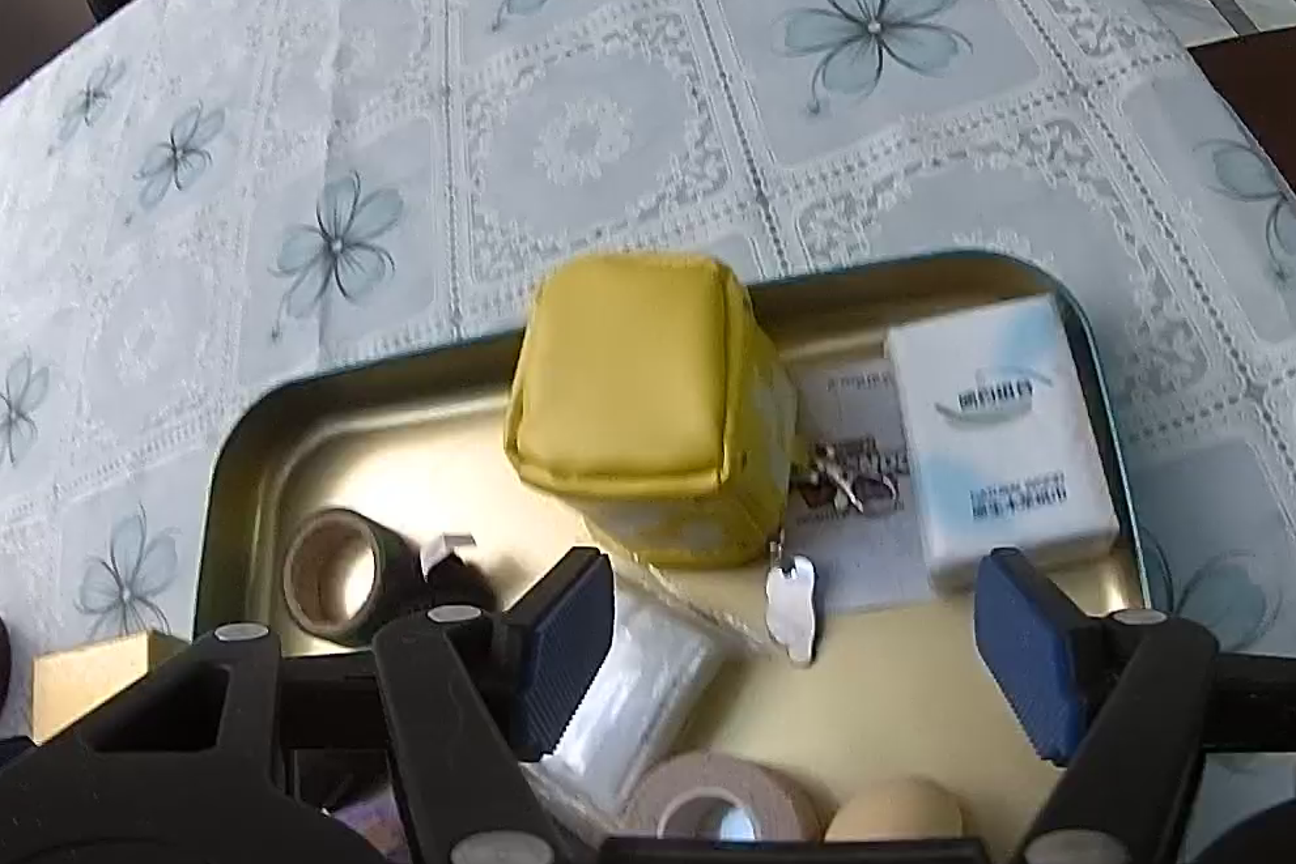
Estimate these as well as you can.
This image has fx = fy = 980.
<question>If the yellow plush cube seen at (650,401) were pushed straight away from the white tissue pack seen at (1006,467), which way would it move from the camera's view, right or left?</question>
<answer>left</answer>
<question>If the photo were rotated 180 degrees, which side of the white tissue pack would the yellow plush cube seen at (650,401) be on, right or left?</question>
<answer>right</answer>
